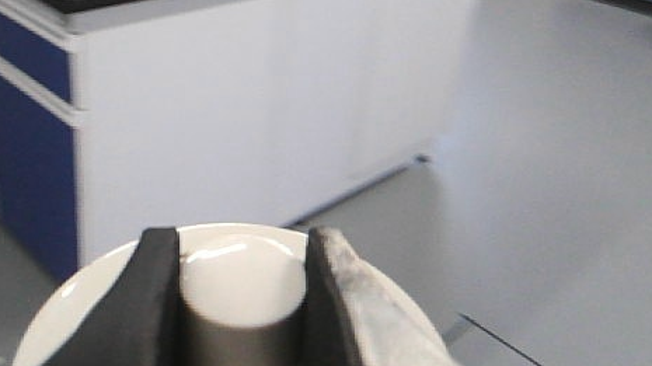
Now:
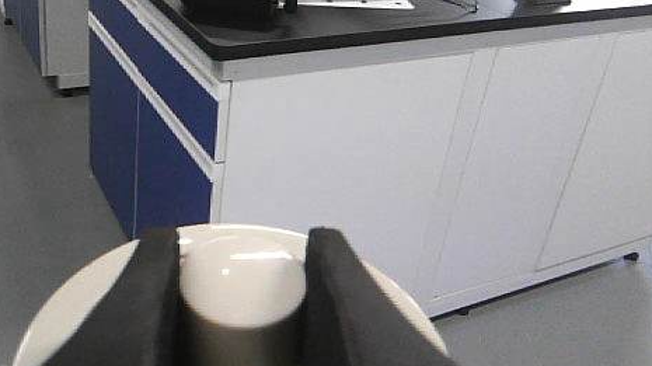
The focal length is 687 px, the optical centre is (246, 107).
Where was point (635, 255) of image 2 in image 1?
[425, 157]
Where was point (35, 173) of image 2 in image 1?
out of view
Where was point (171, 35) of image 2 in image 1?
[11, 1]
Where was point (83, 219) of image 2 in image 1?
out of view
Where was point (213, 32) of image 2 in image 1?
out of view
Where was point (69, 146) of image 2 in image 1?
out of view
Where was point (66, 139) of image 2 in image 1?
out of view
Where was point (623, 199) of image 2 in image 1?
[406, 107]
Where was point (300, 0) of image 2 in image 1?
out of view
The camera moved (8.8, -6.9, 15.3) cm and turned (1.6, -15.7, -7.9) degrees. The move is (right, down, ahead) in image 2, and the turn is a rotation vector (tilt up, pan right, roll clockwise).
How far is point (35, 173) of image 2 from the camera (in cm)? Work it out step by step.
Same point in image 1: out of view, so can't triangulate
Estimated depth ~ 207.5 cm
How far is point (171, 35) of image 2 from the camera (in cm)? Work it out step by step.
Same point in image 1: (11, 1)
Lens distortion: small
With the camera's turn undone = (11, 1) rotated by (-1.6, 15.7, 7.9) degrees = (222, 8)
Shift in x = 222 - 171 = 51 px
Pixels from centre = 222 - 246 = -24 px
Depth = (focal length * move right - pixels from centre * move ahead) / shift = (687 * 8.8 - (-24) * 15.3) / 51 = (6045.6 - (-367.2)) / 51 = 6412.8 / 51 = 125.7 cm
